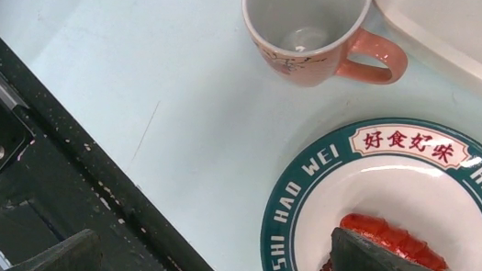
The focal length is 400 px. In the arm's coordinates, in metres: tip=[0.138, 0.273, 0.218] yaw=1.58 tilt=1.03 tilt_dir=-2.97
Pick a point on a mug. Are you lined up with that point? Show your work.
Mug: pixel (306, 6)
Where the gripper would land if lowered vertically: (274, 239)
Offset right in the image ≈ 0.031 m
Offset up in the image ≈ 0.185 m
Image right, in the arm's axes = (cos(yaw), sin(yaw)) = (cos(1.58), sin(1.58)) = (-0.009, 1.000)
Image up, in the arm's axes = (-sin(yaw), cos(yaw)) = (-1.000, -0.009)
Move = offset right · image right + offset up · image up = 0.031 · (-0.009, 1.000) + 0.185 · (-1.000, -0.009) = (-0.185, 0.029) m
Target = tip + move = (0.138, 0.273) + (-0.185, 0.029) = (-0.047, 0.302) m
Distance to move = √((-0.185)² + 0.029²) = 0.187 m
Lined up (within 0.02 m)? 0.187 ≥ 0.02, so no
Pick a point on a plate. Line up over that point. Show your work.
Plate: pixel (397, 169)
Where the gripper would land if lowered vertically: (274, 239)
Offset right in the image ≈ 0.099 m
Offset up in the image ≈ 0.057 m
Image right, in the arm's axes = (cos(yaw), sin(yaw)) = (cos(1.58), sin(1.58)) = (-0.009, 1.000)
Image up, in the arm's axes = (-sin(yaw), cos(yaw)) = (-1.000, -0.009)
Move = offset right · image right + offset up · image up = 0.099 · (-0.009, 1.000) + 0.057 · (-1.000, -0.009) = (-0.058, 0.098) m
Target = tip + move = (0.138, 0.273) + (-0.058, 0.098) = (0.080, 0.371) m
Distance to move = √((-0.058)² + 0.098²) = 0.114 m
Lined up before moving (within 0.02 m)? 0.114 ≥ 0.02, so no
